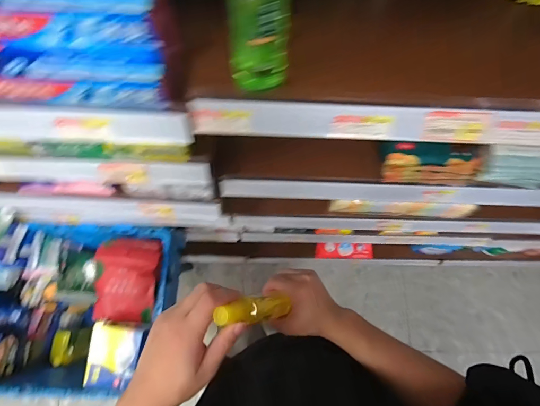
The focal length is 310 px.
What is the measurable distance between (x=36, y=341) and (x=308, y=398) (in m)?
0.843

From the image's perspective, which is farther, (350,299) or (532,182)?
(350,299)

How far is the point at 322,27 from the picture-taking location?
48.4 cm

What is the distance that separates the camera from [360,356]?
45.3 centimetres

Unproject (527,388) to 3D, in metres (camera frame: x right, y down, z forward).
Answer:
(0.292, 0.210, 0.357)

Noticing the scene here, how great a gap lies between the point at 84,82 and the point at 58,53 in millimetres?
41

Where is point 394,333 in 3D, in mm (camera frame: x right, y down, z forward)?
(593, 621, 1497)

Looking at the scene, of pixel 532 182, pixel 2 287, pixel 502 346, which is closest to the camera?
pixel 532 182

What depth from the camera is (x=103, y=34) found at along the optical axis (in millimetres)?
301

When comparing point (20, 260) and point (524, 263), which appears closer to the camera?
point (20, 260)

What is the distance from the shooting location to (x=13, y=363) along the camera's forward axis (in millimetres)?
808

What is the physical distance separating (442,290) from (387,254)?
349 millimetres

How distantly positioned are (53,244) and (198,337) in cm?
88.0

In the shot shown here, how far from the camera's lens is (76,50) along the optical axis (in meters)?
0.322

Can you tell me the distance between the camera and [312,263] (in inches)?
60.69

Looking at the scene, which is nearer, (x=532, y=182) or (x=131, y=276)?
(x=532, y=182)

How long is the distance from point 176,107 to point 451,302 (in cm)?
173.7

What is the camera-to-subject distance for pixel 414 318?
1.603 m

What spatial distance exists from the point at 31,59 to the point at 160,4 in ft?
0.469

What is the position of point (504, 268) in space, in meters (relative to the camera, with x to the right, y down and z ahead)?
(1.270, 0.352, 1.704)

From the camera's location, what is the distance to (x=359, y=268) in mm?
1583

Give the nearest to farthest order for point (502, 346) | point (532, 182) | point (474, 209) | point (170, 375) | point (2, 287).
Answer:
1. point (170, 375)
2. point (532, 182)
3. point (474, 209)
4. point (2, 287)
5. point (502, 346)

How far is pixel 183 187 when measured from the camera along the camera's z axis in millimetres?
612
